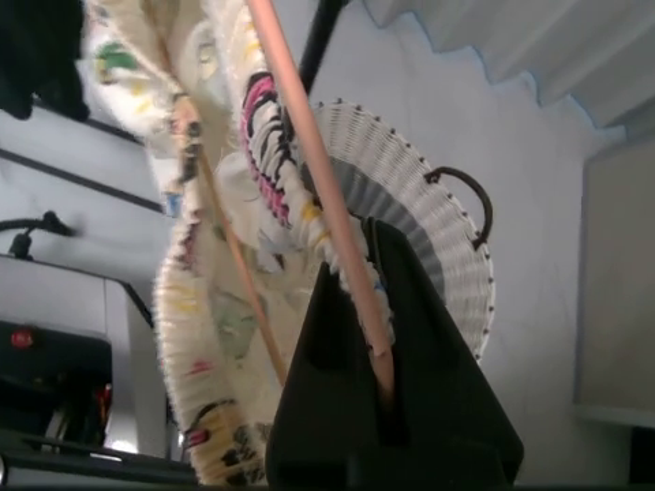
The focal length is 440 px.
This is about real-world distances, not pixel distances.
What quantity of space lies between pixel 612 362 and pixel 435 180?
2.769ft

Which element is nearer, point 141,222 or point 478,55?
point 141,222

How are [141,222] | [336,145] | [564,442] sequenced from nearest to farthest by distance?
[336,145]
[141,222]
[564,442]

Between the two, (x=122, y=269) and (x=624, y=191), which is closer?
(x=122, y=269)

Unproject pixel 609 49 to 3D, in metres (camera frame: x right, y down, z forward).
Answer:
(0.774, -0.538, 1.189)

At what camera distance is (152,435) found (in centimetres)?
74.1

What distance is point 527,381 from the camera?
4.088ft

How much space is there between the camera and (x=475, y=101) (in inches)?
54.72

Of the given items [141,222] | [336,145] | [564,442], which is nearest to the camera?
[336,145]

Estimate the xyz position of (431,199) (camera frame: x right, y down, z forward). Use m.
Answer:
(0.183, -0.081, 0.772)

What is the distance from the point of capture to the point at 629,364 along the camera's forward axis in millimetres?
1128

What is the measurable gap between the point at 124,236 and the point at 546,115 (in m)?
1.328

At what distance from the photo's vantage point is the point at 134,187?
1.035m

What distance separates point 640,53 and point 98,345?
1510 millimetres

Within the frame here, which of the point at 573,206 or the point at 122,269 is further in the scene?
the point at 573,206

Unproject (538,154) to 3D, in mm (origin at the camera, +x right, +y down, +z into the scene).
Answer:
(677, -292, 1404)

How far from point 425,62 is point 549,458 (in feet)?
4.040

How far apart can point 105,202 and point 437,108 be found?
38.27 inches

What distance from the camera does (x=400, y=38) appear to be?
4.477 ft

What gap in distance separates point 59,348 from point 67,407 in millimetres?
96

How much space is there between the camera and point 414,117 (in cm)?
132.2

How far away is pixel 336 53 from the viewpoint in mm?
1302

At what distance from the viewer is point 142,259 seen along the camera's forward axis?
1012 mm
